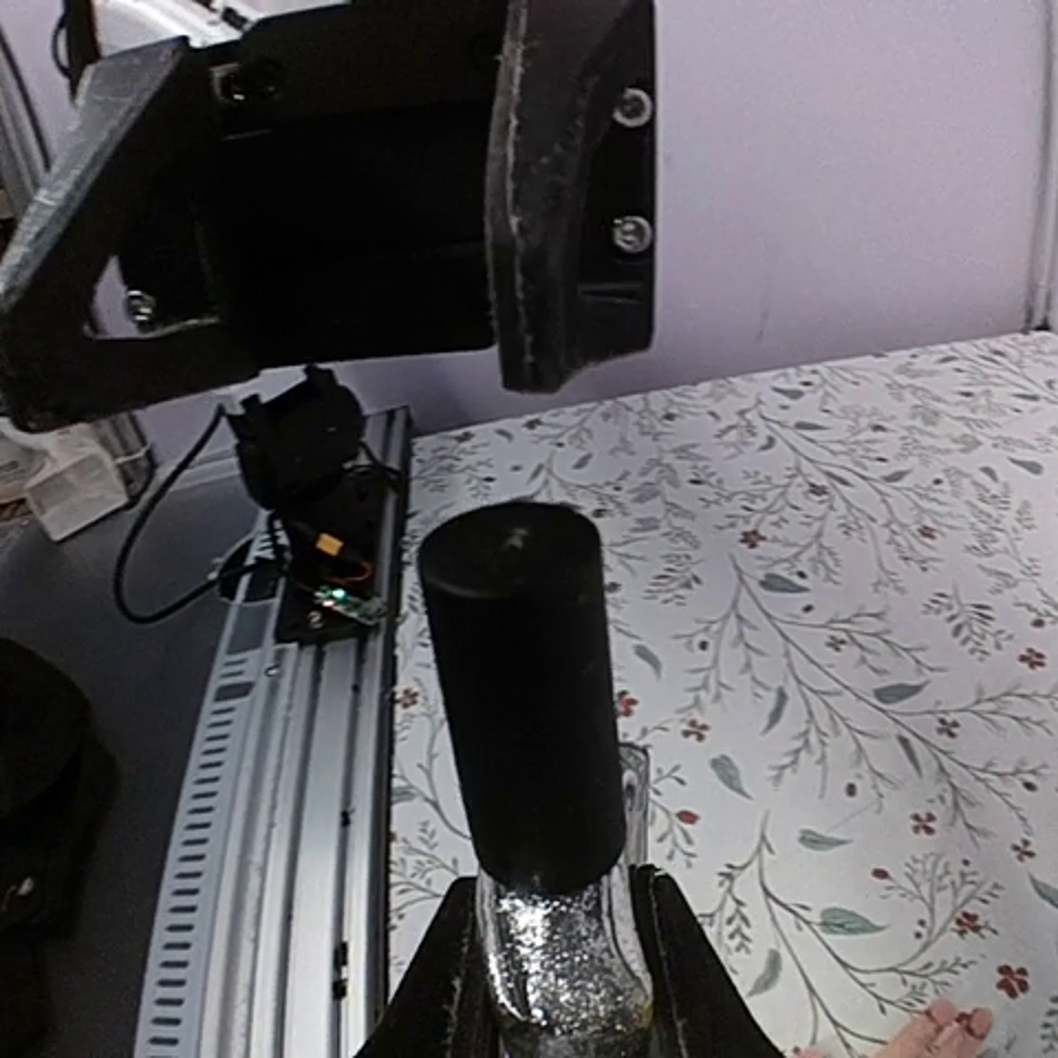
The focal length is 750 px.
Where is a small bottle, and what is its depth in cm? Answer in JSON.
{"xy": [514, 574], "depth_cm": 5.2}
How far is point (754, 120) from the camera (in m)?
0.595
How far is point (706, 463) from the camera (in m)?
0.586
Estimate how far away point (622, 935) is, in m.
0.069
